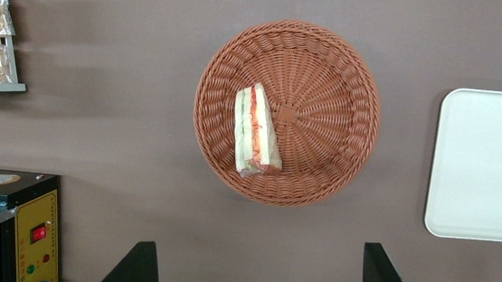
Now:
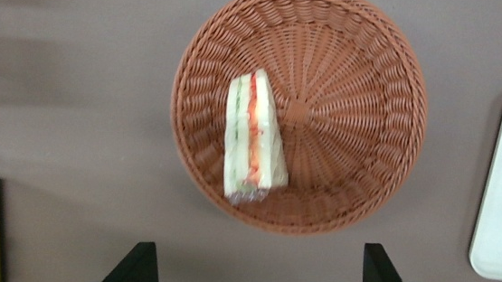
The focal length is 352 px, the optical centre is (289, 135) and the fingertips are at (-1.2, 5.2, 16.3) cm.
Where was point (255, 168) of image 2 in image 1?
[257, 151]
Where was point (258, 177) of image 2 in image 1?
[259, 157]
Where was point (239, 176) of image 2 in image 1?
[246, 157]
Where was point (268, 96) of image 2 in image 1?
[264, 102]
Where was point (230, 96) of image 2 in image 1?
[236, 103]
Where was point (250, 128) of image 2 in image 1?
[252, 124]
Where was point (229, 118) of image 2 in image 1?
[236, 119]
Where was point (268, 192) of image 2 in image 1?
[267, 167]
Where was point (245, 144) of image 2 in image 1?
[249, 135]
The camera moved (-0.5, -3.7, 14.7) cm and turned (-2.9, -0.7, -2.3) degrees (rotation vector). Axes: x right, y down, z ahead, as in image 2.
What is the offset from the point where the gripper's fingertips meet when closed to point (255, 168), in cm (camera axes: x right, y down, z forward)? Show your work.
Match in image 1: (257, 151)
Lens distortion: small
Without the rotation = (257, 151) rotated by (2.9, 0.7, 2.3) degrees = (261, 132)
Parallax in y = 132 − 168 = -36 px
Pixels from centre = 132 − 135 = -3 px
Depth = (focal length × move down − pixels from centre × move ahead) ÷ parallax = (352 × (-3.7) − (-3) × 14.7) ÷ (-36) = (-1302.4 − (-44.1)) ÷ (-36) = -1258.3 ÷ (-36) = 35.0 cm
Right of the camera = (x − centre x) × depth ÷ focal length = (255 − 289) × 35.0 ÷ 352 = -3.4 cm
Down from the camera = (y − centre y) × depth ÷ focal length = (168 − 135) × 35.0 ÷ 352 = 3.3 cm
Offset = (right, down, depth) − fingertips = (-3.4, 3.3, 35.0) − (-1.2, 5.2, 16.3) = (-2.2, -1.9, 18.7) cm
Would closing now pinch that exact spot? no
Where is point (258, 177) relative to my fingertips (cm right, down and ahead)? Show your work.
Match in image 1: (259, 157)
Lens distortion: small
Without the rotation = (259, 157) rotated by (2.9, 0.7, 2.3) degrees = (263, 138)
Parallax in y = 138 − 177 = -39 px
Pixels from centre = 138 − 135 = 3 px
Depth = (focal length × move down − pixels from centre × move ahead) ÷ parallax = (352 × (-3.7) − 3 × 14.7) ÷ (-39) = (-1302.4 − 44.1) ÷ (-39) = -1346.5 ÷ (-39) = 34.5 cm
Right of the camera = (x − centre x) × depth ÷ focal length = (258 − 289) × 34.5 ÷ 352 = -3.0 cm
Down from the camera = (y − centre y) × depth ÷ focal length = (177 − 135) × 34.5 ÷ 352 = 4.1 cm
Offset = (right, down, depth) − fingertips = (-3.0, 4.1, 34.5) − (-1.2, 5.2, 16.3) = (-1.8, -1.1, 18.2) cm
Would closing now pinch that exact spot? no
